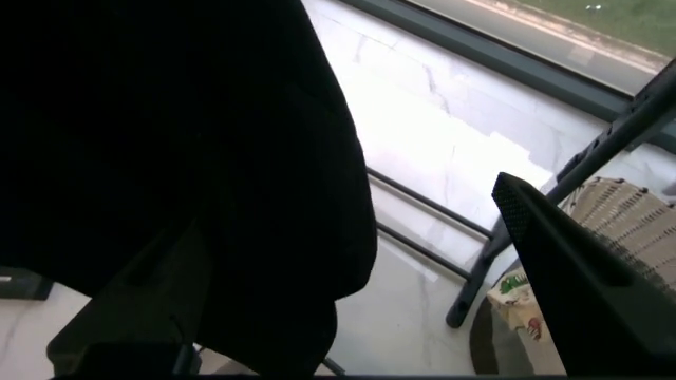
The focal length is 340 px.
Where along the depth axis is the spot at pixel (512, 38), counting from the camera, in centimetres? 126.9cm
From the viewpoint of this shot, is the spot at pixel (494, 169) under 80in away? yes
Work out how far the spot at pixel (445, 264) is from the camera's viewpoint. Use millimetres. 1064mm
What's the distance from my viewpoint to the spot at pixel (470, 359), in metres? 0.937m
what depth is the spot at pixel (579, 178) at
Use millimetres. 571mm
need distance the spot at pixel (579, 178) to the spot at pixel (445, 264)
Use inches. 22.0in
